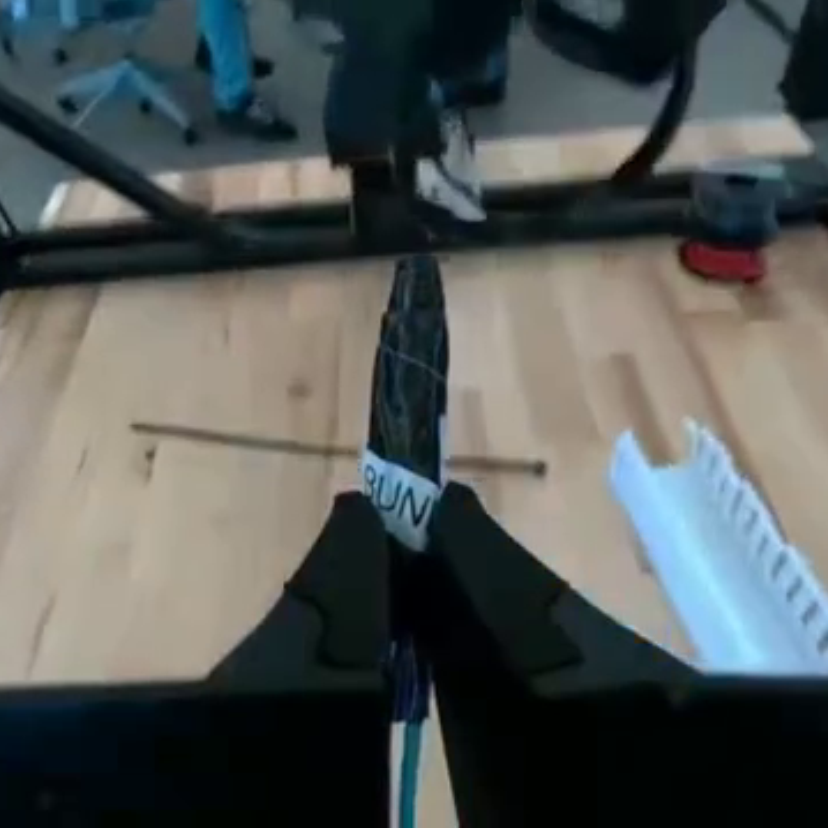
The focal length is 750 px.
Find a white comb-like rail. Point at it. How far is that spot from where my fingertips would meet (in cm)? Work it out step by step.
Where the fingertips would meet: at (408, 534), depth ≈ 10.9 cm
White comb-like rail: at (766, 623), depth ≈ 38.5 cm
Forward = object depth - fingertip depth = 38.5 - 10.9 = 27.6 cm
Right of the fingertips ≈ 21.5 cm
Down from the fingertips ≈ 9.5 cm
Distance = sqrt(forward^2 + right^2 + down^2) = sqrt(27.6^2 + 21.5^2 + 9.5^2) = 36.3 cm
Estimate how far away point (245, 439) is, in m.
0.524
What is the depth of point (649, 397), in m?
0.507
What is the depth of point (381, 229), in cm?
63.4
